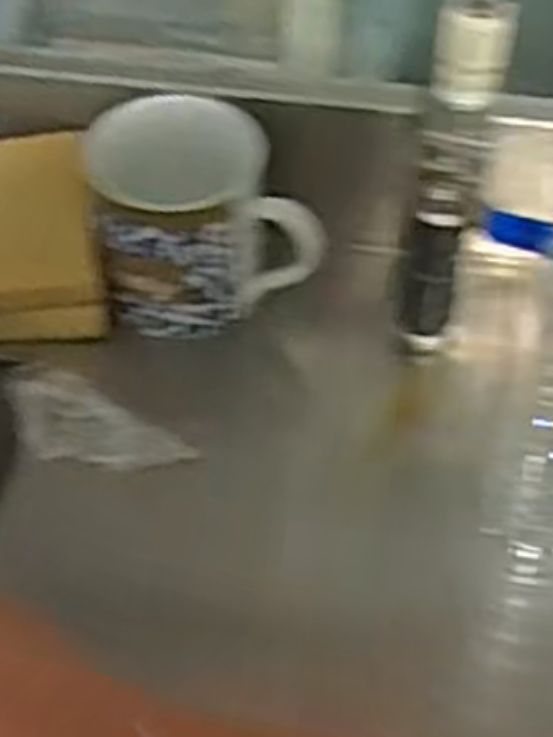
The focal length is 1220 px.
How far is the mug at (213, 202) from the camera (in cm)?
64.5
